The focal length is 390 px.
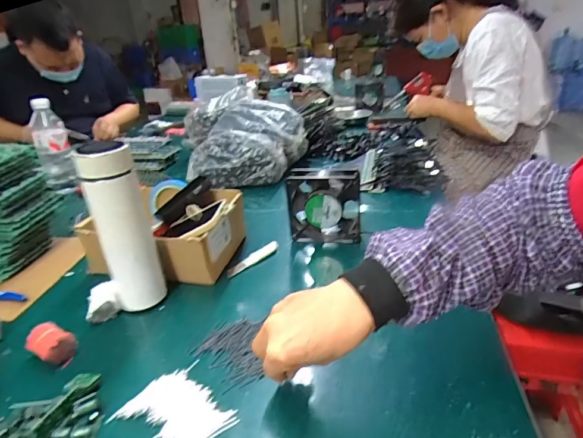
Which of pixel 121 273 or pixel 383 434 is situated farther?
pixel 121 273

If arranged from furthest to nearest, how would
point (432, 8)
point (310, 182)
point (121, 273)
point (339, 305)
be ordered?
point (432, 8), point (310, 182), point (121, 273), point (339, 305)

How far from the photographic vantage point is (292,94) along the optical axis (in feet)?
5.138

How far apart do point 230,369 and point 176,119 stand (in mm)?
1340

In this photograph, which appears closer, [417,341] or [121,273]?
[417,341]

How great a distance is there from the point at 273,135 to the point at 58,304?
600mm

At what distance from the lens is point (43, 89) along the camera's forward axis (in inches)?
55.70

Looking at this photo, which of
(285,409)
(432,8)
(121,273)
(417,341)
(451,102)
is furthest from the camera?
(451,102)

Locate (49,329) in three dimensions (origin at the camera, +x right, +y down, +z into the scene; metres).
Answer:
(-0.288, 0.132, 0.462)

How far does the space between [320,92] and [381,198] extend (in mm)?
1227

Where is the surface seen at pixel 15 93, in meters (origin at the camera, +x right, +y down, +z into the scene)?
(-0.999, -0.455, 1.404)

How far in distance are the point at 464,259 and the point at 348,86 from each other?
2144 millimetres

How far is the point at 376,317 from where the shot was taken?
12.98 inches

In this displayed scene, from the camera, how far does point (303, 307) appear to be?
0.339 metres

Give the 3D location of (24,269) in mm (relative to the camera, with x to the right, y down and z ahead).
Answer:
(-457, 87, 665)

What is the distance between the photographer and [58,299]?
0.569 metres

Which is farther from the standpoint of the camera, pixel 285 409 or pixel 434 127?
pixel 434 127

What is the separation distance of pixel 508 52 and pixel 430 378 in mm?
927

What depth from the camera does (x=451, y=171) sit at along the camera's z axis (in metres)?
1.136

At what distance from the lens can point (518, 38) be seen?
39.23 inches

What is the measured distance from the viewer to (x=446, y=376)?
39.3 cm

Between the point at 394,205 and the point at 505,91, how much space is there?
1.712 ft

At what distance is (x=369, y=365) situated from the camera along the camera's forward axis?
424 millimetres
